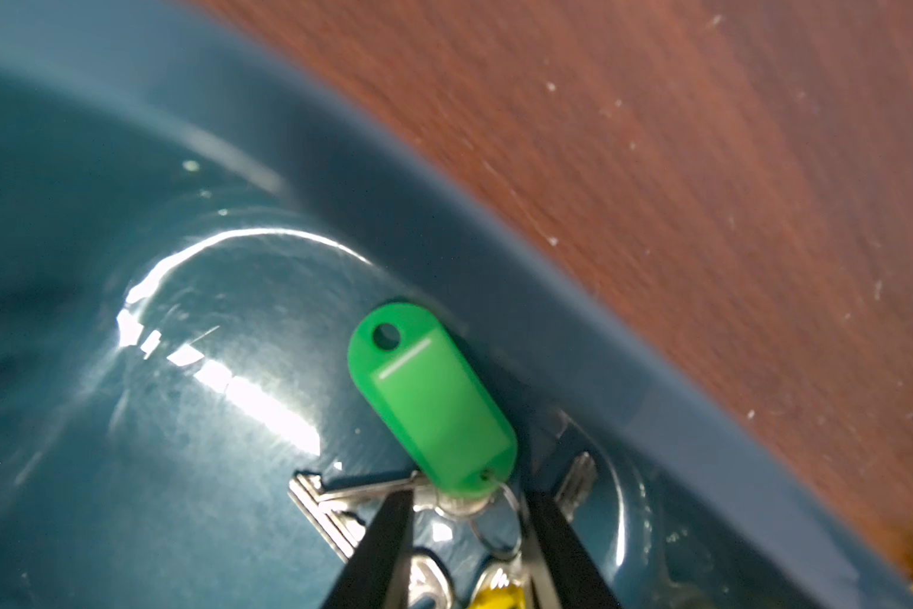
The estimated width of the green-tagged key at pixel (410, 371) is 2cm.
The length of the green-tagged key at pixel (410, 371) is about 5cm.
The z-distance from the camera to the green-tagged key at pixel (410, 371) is 9cm.
